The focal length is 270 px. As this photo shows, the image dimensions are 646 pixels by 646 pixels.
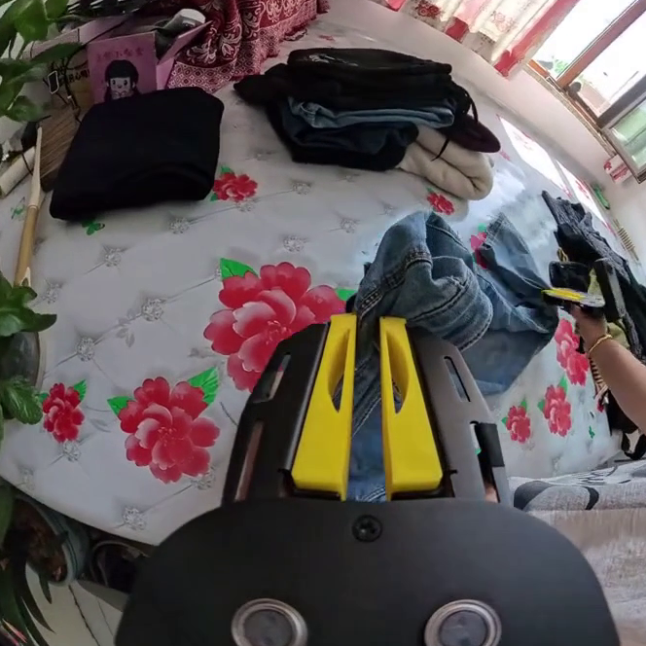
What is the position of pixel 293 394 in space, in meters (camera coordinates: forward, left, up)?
(0.086, 0.010, -0.022)

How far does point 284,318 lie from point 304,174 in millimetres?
303

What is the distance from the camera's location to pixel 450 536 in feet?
0.135

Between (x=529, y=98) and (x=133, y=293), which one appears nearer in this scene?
(x=133, y=293)

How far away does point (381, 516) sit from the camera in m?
0.048

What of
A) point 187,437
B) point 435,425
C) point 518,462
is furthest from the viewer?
point 518,462

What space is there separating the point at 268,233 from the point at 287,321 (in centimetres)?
15.0

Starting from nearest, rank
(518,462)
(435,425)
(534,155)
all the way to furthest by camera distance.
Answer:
(435,425) < (518,462) < (534,155)

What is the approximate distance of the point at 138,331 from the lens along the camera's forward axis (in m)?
0.328

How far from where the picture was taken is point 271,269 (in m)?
0.404

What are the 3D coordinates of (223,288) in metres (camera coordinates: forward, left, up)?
(0.376, 0.142, 0.048)

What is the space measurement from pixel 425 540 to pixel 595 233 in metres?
1.493

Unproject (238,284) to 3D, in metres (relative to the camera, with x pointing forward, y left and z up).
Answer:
(0.383, 0.121, 0.054)

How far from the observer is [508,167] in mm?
823

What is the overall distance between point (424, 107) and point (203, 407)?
634 mm

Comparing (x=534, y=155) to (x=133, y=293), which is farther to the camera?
(x=534, y=155)

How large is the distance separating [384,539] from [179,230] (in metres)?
0.458

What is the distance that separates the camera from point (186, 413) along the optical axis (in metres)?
0.312

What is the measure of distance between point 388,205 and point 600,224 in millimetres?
1837

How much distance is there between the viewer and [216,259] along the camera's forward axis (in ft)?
1.272

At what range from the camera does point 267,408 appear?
0.270 feet

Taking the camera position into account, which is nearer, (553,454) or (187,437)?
(187,437)

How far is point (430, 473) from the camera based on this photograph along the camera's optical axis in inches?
2.33
